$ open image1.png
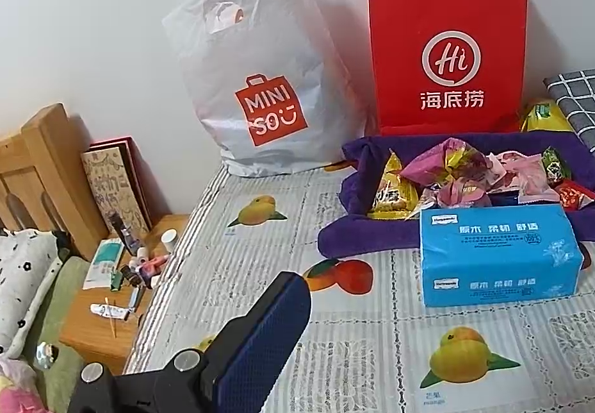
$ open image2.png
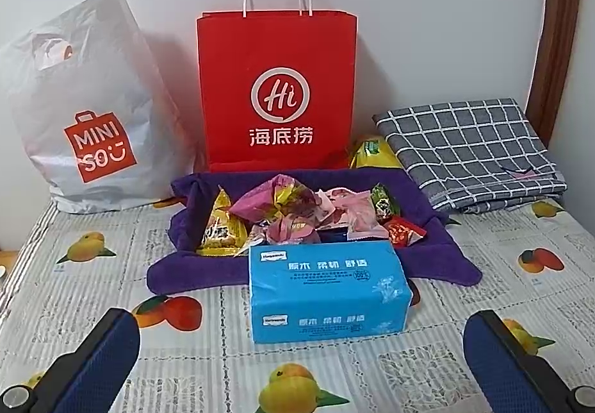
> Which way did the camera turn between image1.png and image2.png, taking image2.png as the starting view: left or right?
Left
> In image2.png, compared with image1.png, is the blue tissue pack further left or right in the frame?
Left
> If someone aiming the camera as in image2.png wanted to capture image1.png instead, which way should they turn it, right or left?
Left
